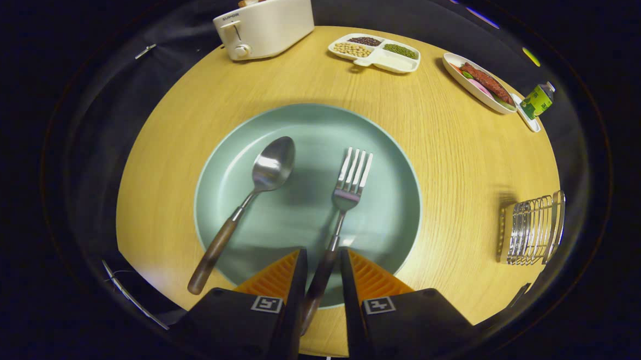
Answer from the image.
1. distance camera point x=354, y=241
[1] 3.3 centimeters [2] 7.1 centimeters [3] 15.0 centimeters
3
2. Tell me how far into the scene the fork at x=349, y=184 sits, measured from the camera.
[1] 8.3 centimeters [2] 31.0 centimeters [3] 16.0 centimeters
3
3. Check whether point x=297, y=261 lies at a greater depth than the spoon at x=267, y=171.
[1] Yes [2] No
2
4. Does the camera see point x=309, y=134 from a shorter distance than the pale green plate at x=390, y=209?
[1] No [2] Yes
1
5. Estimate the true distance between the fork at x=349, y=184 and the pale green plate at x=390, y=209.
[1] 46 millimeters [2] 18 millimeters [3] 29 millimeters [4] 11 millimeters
1
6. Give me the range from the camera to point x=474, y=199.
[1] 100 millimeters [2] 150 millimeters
2
